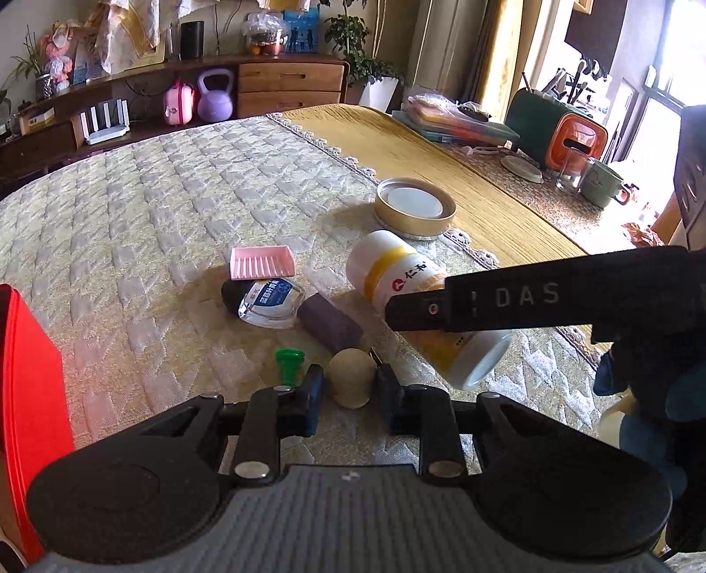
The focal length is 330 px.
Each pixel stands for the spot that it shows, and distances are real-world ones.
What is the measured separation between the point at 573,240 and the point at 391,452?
36.5 centimetres

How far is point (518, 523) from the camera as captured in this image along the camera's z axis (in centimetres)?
4.1

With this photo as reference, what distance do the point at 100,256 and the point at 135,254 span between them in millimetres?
37

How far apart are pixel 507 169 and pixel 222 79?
1.384m

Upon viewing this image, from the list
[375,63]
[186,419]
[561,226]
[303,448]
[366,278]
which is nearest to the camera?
[186,419]

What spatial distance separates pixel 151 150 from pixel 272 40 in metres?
1.308

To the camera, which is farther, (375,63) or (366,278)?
(375,63)

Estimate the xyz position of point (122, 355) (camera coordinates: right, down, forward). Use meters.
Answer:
(-0.140, 0.038, 0.167)

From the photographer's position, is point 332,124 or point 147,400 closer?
point 147,400

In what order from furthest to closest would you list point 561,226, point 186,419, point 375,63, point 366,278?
point 375,63 > point 561,226 > point 366,278 > point 186,419

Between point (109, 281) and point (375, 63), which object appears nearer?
point (109, 281)

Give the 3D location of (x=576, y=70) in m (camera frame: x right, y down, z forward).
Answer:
(1.306, -1.286, 1.219)

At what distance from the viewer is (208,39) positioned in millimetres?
1232

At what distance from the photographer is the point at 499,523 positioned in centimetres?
4.3

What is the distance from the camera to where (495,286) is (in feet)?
0.299

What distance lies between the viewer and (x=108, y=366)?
0.524ft

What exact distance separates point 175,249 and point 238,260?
6.8cm

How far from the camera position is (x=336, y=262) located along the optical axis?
25.2cm

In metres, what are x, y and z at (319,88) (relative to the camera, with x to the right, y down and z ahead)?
(-0.144, -0.985, 1.360)

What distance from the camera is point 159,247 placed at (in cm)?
23.7

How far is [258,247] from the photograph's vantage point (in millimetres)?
236

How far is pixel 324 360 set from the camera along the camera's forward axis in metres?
0.190

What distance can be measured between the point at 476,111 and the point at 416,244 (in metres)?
0.410
